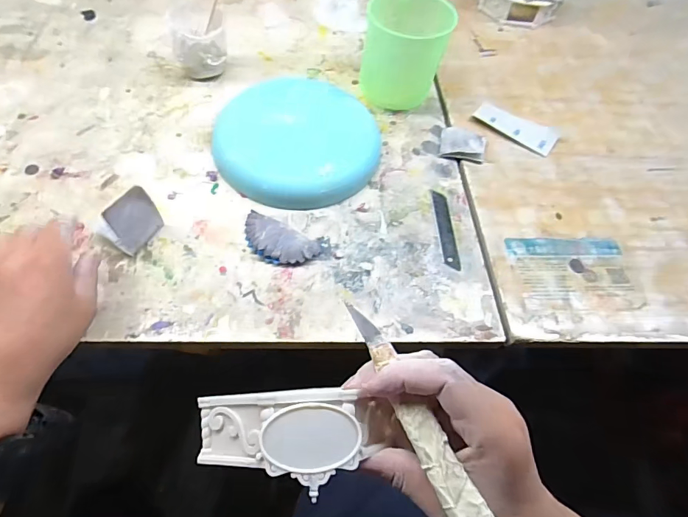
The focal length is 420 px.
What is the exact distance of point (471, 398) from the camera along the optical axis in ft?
0.70

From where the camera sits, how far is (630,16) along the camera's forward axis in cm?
72.1

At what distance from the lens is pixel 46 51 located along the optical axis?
0.53 meters

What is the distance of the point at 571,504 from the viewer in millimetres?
1198

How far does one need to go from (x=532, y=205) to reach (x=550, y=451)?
3.437 feet

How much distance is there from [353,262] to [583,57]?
1.640 feet

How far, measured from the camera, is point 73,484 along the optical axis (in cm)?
94.8

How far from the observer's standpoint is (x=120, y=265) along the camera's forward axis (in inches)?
14.77

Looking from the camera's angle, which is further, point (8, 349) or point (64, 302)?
point (64, 302)

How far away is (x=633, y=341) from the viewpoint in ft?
1.35

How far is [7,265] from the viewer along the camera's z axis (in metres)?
0.26

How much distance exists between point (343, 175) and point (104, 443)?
3.219 ft

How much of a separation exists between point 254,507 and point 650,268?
3.050 ft

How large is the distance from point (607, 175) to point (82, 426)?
1.18m

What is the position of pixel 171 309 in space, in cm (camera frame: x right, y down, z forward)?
(-15.4, 4.5, 36.1)

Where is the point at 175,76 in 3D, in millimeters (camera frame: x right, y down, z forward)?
(-217, -232, 527)

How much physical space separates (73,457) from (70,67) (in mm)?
896

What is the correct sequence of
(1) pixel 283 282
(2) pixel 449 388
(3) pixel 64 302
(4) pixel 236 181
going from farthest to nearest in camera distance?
(4) pixel 236 181 → (1) pixel 283 282 → (3) pixel 64 302 → (2) pixel 449 388

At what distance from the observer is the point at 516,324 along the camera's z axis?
0.40 m

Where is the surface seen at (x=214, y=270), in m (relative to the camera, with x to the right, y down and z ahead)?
(-0.123, 0.011, 0.386)

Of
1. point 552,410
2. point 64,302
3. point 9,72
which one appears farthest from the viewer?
point 552,410

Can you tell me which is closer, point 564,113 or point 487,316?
point 487,316

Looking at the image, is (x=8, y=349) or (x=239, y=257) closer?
(x=8, y=349)
